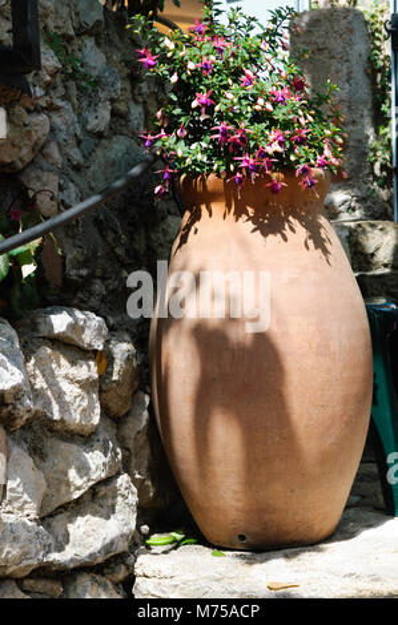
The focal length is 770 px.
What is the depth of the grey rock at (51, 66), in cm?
240.8
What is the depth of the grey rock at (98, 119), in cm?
267.4
